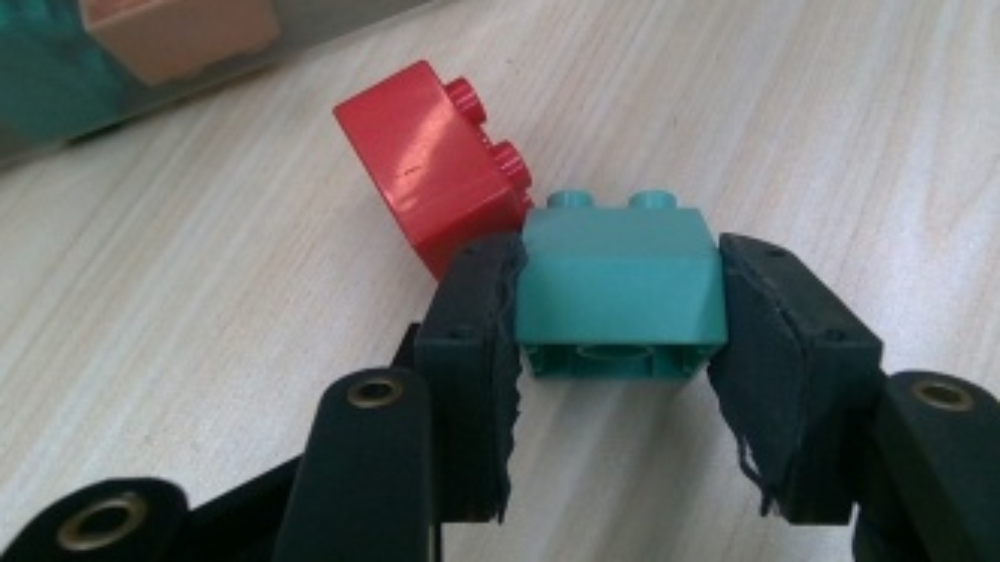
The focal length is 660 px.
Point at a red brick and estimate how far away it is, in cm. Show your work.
Location: (427, 167)
Opposite edges: (384, 195), (485, 134)
Size in the image = sqrt((485 - 384)^2 + (195 - 134)^2) = 118 px
Physical size: about 1.9 cm
Distance from the camera = focal length * physical size / size in the image = 660 * 1.9 / 118 = 10.6 cm
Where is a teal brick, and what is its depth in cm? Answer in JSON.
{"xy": [617, 282], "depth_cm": 8.9}
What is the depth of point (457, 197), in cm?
9.8
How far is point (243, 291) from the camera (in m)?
0.14
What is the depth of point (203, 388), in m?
0.13
